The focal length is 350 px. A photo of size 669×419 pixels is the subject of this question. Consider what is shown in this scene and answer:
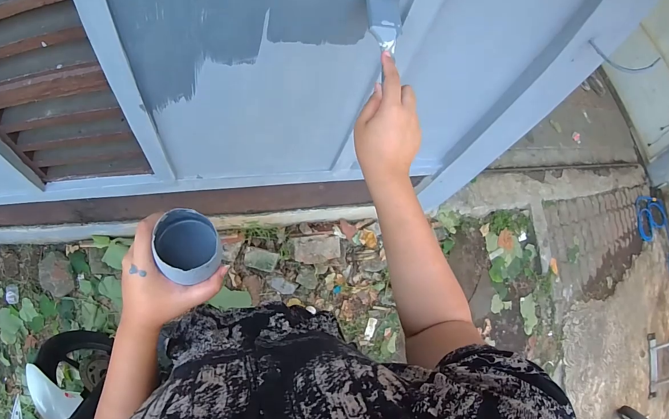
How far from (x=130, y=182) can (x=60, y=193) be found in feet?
0.762

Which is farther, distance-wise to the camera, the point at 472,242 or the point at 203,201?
the point at 472,242

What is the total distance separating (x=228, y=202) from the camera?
1.138 meters

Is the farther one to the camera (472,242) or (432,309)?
(472,242)

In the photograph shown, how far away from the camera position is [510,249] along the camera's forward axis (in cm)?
181.9

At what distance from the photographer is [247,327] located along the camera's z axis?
423 millimetres

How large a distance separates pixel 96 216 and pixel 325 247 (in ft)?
2.948

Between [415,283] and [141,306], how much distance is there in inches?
12.84

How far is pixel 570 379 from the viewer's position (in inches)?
67.53

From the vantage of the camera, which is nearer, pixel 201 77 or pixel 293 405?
pixel 293 405

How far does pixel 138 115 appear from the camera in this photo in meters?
0.574

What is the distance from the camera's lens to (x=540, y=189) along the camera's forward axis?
1.923 metres

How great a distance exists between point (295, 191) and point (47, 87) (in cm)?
79.1

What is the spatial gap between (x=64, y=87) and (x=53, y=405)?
2.889 ft

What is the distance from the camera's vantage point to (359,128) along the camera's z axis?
0.431m

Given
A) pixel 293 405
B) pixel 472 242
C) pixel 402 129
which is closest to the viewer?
pixel 293 405

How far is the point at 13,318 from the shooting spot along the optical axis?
104.4 cm

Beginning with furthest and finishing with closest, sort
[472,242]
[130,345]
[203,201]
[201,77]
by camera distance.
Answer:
1. [472,242]
2. [203,201]
3. [201,77]
4. [130,345]

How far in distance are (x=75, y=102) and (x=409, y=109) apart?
63.6 cm

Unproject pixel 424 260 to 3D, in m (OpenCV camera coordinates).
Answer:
(0.114, 0.064, 0.428)

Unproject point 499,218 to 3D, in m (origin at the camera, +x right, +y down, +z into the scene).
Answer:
(0.934, 0.057, 1.821)

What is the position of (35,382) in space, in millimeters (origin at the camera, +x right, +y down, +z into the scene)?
(-866, 552, 670)

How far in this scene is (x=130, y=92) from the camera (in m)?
0.499
